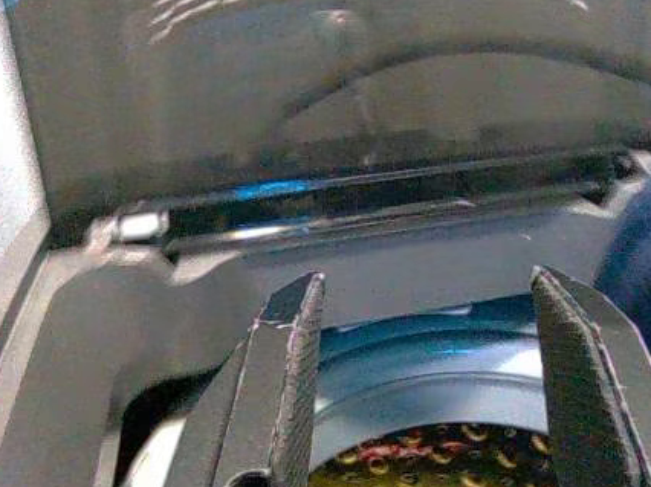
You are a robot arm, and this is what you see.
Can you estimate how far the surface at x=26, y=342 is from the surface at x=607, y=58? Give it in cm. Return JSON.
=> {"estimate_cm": 38.7}
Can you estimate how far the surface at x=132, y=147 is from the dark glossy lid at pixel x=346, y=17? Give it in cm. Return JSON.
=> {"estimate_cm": 15.0}
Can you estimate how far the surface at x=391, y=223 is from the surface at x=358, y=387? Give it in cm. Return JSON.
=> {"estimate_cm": 16.3}
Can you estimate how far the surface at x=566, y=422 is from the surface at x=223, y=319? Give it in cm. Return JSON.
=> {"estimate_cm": 32.0}
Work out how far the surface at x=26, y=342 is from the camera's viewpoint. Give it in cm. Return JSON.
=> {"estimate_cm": 28.2}
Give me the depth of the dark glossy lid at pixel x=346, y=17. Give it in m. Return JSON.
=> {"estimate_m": 0.369}
